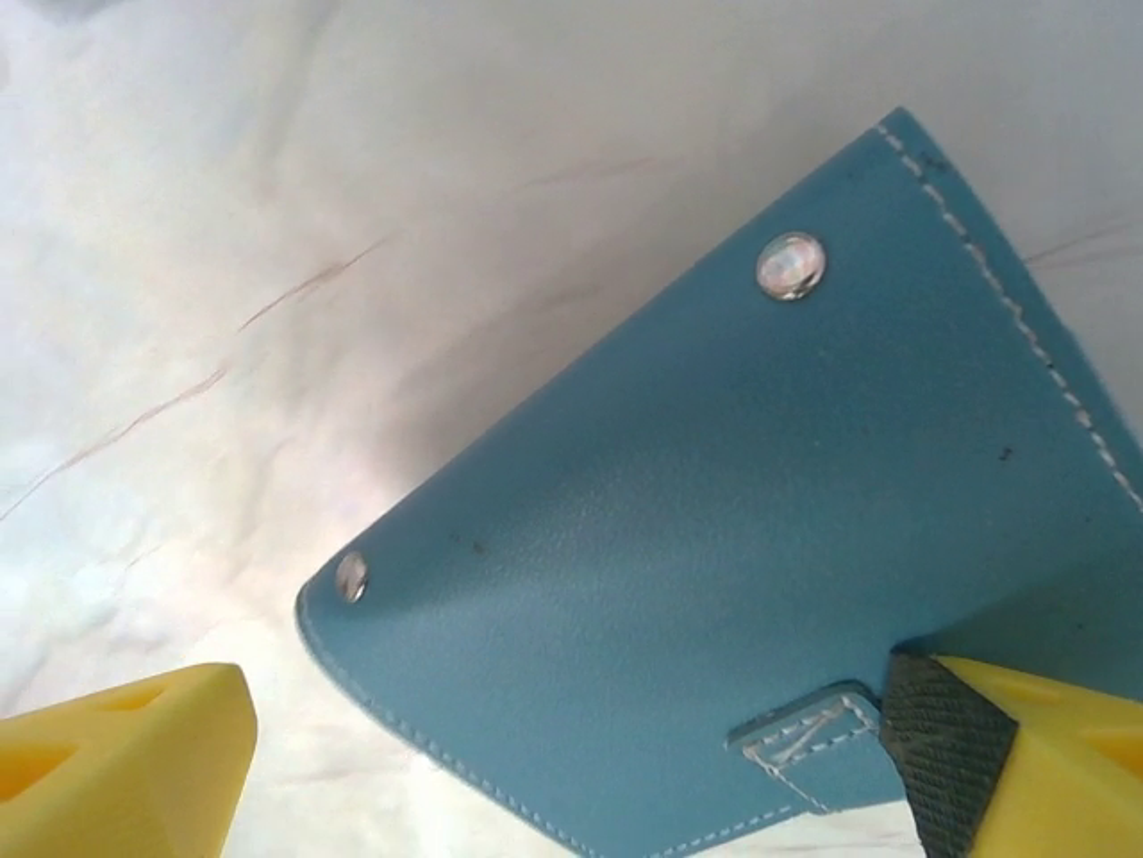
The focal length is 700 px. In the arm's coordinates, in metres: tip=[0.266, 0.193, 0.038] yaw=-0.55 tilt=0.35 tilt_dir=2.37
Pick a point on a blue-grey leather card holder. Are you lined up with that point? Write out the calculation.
Blue-grey leather card holder: at (715, 537)
Going straight down, the gripper lands at: (591, 660)
Gap right in the picture ≈ 0.015 m
Gap up in the picture ≈ 0.022 m
Picture right, in the arm's axes = (cos(yaw), sin(yaw)) = (cos(-0.55), sin(-0.55)) = (0.853, -0.523)
Picture up, in the arm's axes = (-sin(yaw), cos(yaw)) = (0.523, 0.853)
Move = gap right × picture right + gap up × picture up = 0.015 × (0.853, -0.523) + 0.022 × (0.523, 0.853) = (0.024, 0.011) m
Target = tip + move = (0.266, 0.193) + (0.024, 0.011) = (0.290, 0.204) m
Distance to move = √(0.024² + 0.011²) = 0.026 m
Lined up (within 0.02 m)? 0.026 ≥ 0.02, so no
